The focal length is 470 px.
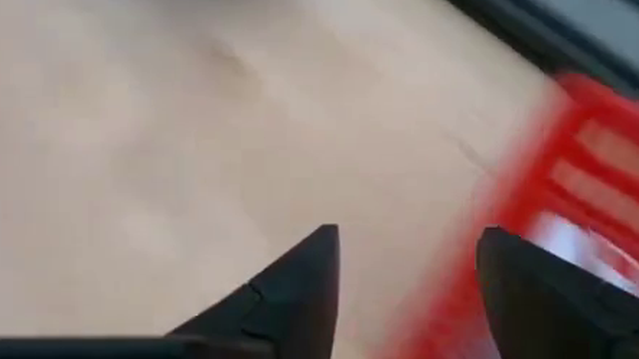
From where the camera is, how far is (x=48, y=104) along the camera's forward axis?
25.4 centimetres

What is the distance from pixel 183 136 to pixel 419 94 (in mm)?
118

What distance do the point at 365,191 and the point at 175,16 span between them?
156 millimetres

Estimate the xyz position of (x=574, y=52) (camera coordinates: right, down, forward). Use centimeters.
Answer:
(12.4, -6.1, 21.6)

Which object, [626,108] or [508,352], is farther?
[626,108]

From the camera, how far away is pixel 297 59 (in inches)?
9.90

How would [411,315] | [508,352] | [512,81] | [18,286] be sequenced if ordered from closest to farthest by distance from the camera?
[508,352] < [411,315] < [18,286] < [512,81]

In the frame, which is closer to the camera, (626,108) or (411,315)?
(626,108)

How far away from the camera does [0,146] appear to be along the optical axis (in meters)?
0.245

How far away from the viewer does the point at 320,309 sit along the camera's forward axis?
0.275 feet

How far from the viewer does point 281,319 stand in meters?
0.065

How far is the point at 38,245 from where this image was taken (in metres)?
0.218

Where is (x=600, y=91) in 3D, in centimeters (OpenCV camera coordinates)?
(13.2, -4.1, 20.9)

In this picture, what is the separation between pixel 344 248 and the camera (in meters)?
0.202

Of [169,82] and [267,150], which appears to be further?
[169,82]

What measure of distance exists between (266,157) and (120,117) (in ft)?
0.262

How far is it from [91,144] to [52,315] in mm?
81

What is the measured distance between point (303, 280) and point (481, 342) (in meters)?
0.127

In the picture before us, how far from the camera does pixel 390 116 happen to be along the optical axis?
0.754ft

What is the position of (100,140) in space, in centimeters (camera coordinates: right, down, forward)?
(-10.7, -1.9, 24.0)

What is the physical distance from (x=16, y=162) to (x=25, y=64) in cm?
6.3

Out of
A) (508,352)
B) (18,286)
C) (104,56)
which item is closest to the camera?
(508,352)

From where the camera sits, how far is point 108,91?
10.02 inches
